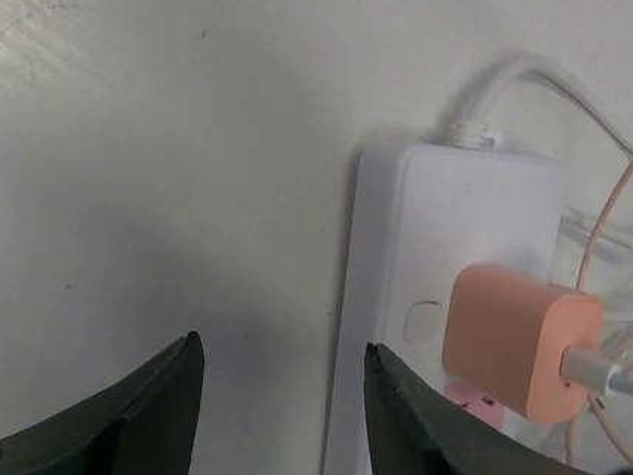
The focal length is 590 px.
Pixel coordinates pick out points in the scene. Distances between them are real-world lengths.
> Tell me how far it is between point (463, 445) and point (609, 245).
About 26.0 centimetres.
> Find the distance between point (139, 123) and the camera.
About 18.3 centimetres.
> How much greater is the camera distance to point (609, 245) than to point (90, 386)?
About 11.5 centimetres.
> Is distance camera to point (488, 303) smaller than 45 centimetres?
Yes.
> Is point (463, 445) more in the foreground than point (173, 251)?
Yes.
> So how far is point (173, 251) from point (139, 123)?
About 4.2 centimetres.
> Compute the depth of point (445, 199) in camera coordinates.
About 20.0 centimetres.
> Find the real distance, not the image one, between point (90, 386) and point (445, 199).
About 13.4 centimetres.
